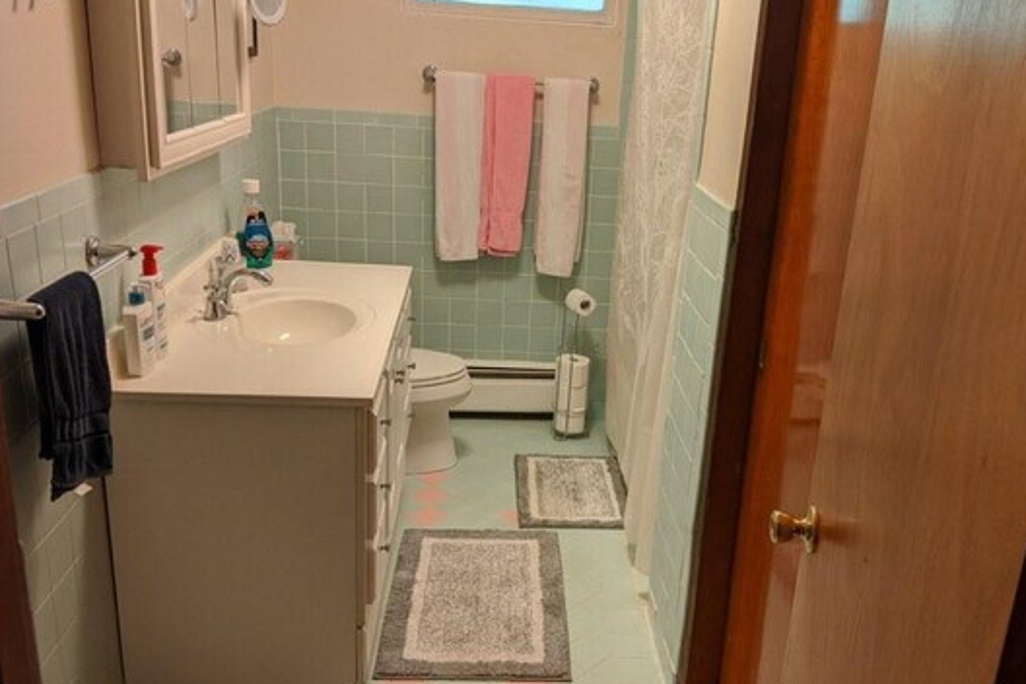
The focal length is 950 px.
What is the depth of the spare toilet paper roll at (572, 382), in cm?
370.7
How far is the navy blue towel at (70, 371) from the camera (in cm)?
154.3
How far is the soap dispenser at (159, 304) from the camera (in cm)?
191.3
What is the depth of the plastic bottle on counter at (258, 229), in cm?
272.3
